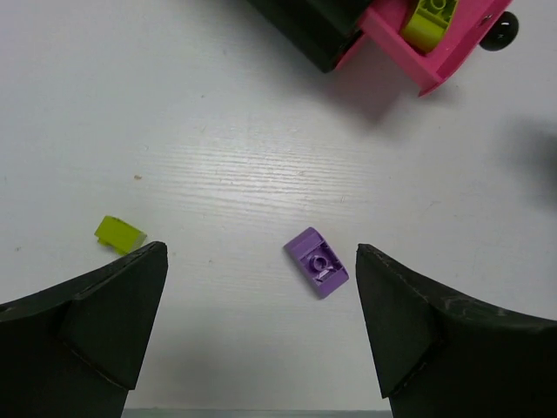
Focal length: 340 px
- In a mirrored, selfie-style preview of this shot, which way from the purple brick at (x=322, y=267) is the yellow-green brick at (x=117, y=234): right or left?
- Right
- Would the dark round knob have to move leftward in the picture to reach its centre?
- Yes
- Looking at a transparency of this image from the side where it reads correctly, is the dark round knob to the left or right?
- Right
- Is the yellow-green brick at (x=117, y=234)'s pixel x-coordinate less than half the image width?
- Yes
